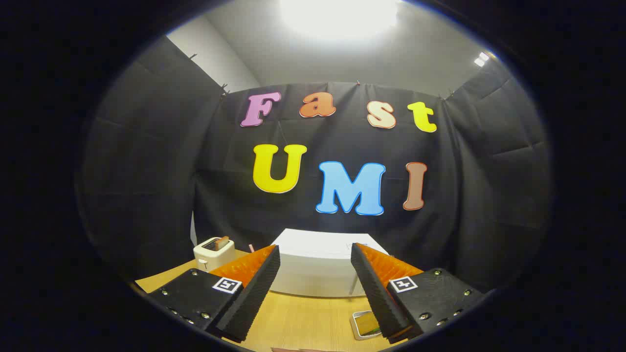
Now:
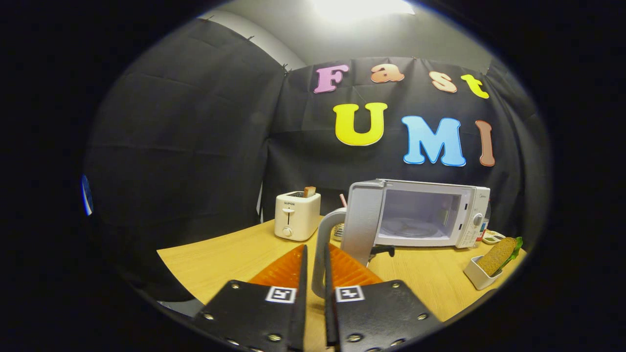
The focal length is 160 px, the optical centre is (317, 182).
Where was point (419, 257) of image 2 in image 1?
[311, 307]
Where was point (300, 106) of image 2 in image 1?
[225, 141]
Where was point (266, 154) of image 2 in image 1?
[193, 190]
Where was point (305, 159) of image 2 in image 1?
[226, 200]
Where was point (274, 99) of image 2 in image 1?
[204, 131]
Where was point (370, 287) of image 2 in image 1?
on the gripper
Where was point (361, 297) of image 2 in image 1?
on the gripper
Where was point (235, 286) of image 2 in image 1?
on the gripper
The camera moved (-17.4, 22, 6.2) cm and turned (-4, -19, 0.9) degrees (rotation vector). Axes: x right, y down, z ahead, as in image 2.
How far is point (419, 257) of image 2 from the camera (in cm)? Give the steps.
In image 1: (311, 307)
Lens distortion: too large to triangulate
Estimated depth ≈ 34.7 cm
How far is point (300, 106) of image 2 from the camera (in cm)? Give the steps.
In image 1: (225, 141)
Lens distortion: too large to triangulate
Estimated depth ≈ 97.8 cm
